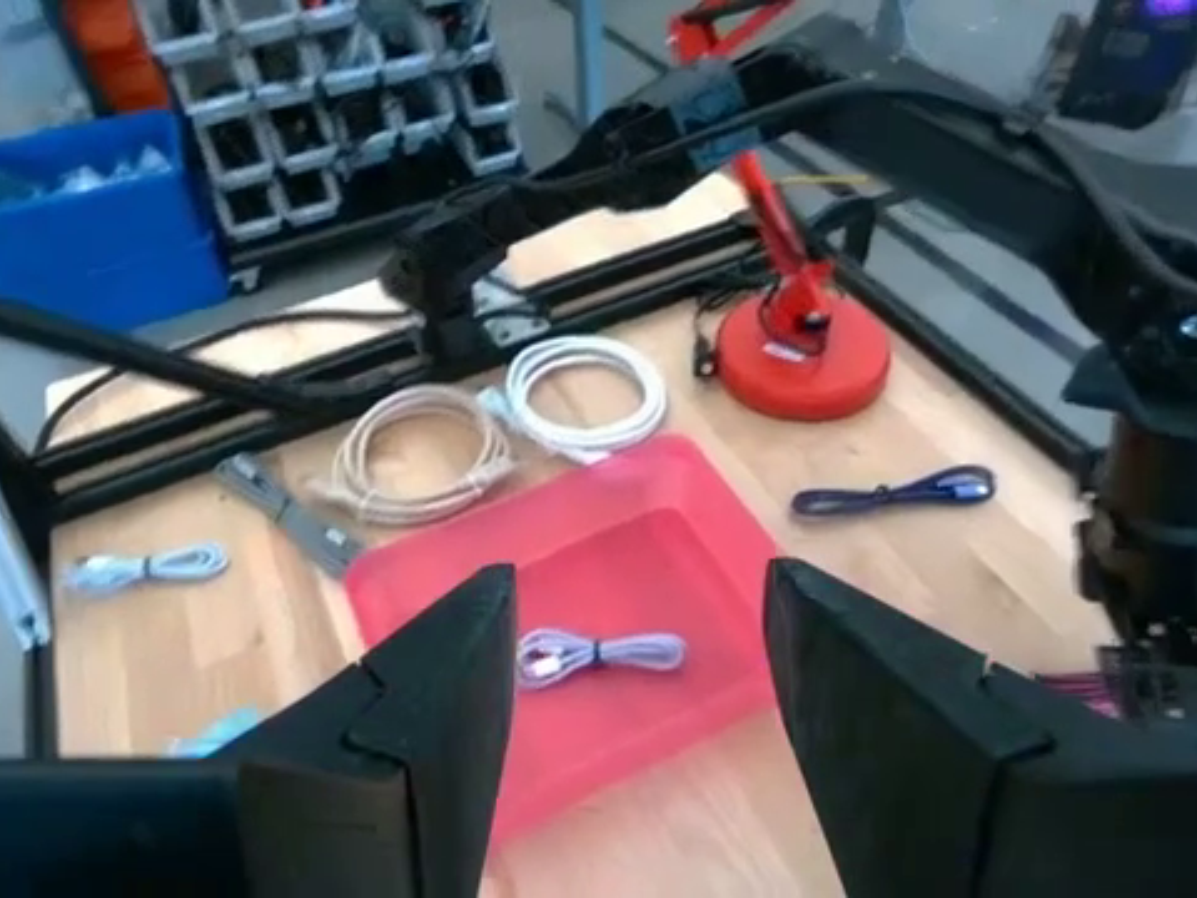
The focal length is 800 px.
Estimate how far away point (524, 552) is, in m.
0.570
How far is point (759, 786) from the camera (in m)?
0.462
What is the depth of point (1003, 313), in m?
1.948
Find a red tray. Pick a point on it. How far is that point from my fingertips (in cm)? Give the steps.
Where the fingertips would meet: pixel (637, 589), depth ≈ 10.9 cm
Red tray: pixel (637, 545), depth ≈ 58.1 cm
Ahead = object depth - fingertip depth = 58.1 - 10.9 = 47.2 cm
Right of the fingertips ≈ 4.6 cm
Down from the fingertips ≈ 4.8 cm
Total distance = √(ahead² + right² + down²) = √(47.2² + 4.6² + 4.8²) = 47.7 cm
